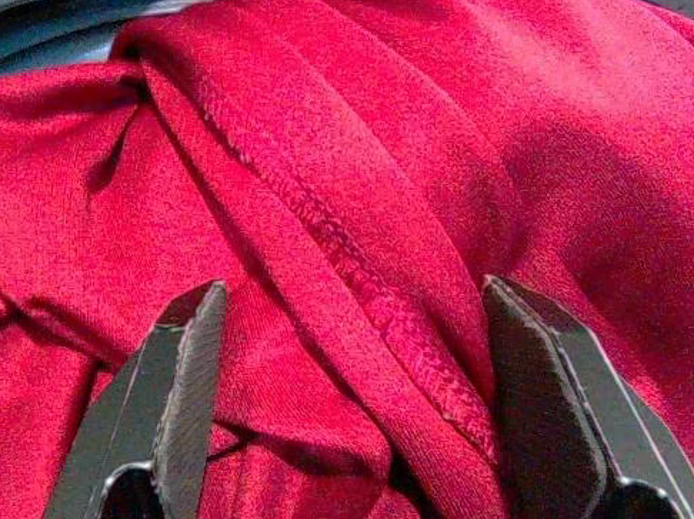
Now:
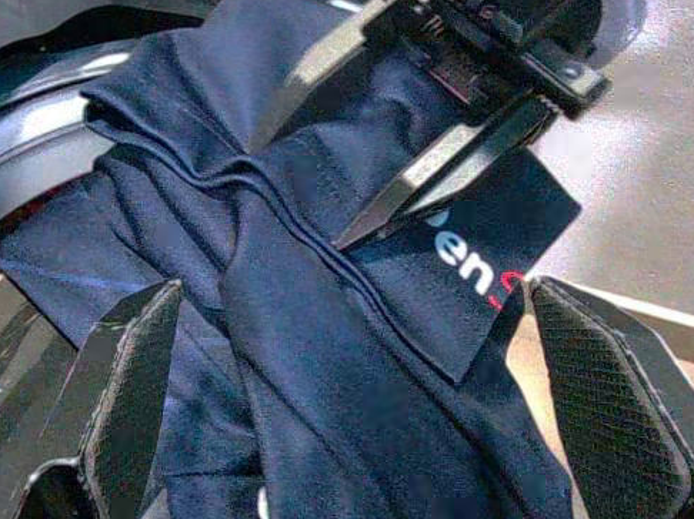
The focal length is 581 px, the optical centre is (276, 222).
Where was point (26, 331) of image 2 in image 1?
hidden
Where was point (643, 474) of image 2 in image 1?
on the gripper
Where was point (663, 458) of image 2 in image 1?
on the gripper
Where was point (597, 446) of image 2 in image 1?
on the gripper
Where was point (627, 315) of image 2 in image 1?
on the gripper
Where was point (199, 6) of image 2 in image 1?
out of view
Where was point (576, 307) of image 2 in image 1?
on the gripper
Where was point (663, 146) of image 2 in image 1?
out of view
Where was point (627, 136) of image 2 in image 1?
out of view
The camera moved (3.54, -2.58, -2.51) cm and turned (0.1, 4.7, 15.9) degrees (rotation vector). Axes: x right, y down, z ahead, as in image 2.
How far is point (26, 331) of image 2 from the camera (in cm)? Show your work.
Match in image 1: hidden, so can't triangulate
Depth by eye ≈ 16.7 cm
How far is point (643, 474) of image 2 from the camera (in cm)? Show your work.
Match in image 1: it moves with the camera, so can't triangulate
Depth by eye ≈ 7.1 cm
